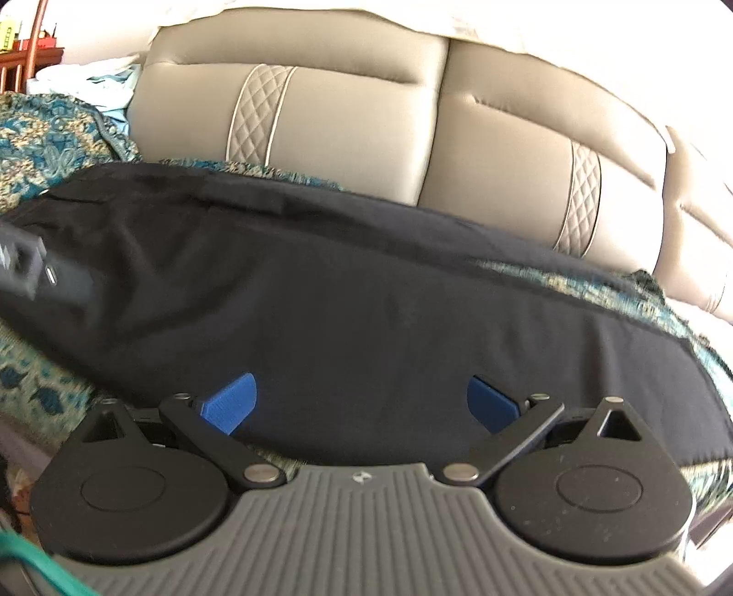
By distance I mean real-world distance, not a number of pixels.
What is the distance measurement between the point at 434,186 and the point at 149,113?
2.038ft

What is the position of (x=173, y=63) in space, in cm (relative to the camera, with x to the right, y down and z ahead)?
(-42.6, -51.0, 54.9)

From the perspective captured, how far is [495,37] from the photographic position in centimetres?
53.0

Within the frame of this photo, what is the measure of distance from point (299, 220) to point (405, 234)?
0.365 ft

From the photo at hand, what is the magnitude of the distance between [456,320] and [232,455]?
216 millimetres

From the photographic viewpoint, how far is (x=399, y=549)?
0.038 metres

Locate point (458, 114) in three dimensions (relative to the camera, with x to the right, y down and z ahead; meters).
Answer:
(0.183, -0.340, 0.581)

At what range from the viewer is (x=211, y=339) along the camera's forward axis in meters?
0.194

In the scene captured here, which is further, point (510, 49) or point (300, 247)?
point (510, 49)

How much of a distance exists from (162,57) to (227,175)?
0.527 meters

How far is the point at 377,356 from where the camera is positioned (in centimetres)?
21.2

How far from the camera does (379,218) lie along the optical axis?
0.349 meters

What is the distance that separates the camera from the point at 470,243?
0.400 m

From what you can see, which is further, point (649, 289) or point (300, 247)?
point (649, 289)

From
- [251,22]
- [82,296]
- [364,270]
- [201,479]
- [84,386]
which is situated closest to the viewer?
[201,479]

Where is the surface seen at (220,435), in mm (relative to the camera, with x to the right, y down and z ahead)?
(-33, 34, 69)

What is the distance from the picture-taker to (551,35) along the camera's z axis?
515 millimetres

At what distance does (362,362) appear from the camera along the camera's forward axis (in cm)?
20.6

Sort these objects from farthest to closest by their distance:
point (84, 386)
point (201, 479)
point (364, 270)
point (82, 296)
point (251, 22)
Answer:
point (251, 22), point (364, 270), point (82, 296), point (84, 386), point (201, 479)

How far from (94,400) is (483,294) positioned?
0.308 meters

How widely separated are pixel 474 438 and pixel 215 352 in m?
0.159

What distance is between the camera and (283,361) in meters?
0.194
